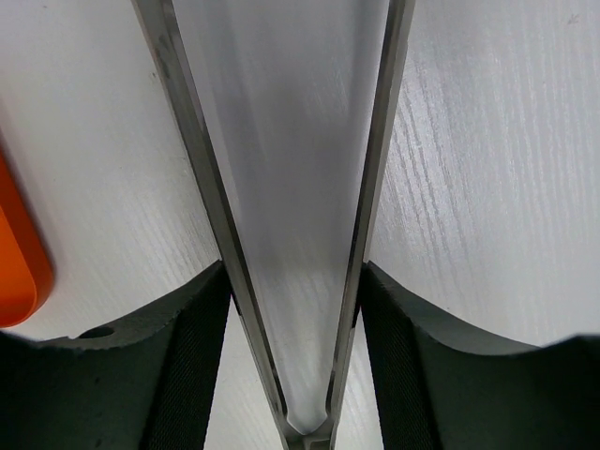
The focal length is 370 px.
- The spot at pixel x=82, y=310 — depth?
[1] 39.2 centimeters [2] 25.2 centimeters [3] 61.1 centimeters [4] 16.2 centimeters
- [4]
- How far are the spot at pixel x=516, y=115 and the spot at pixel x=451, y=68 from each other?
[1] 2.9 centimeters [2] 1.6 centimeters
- [1]
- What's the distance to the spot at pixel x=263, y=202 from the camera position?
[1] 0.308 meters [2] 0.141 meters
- [2]
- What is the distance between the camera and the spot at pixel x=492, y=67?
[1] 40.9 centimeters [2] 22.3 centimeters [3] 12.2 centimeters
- [3]
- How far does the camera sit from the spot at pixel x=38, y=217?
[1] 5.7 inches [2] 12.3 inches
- [1]
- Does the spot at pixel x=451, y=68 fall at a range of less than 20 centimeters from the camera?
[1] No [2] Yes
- [2]
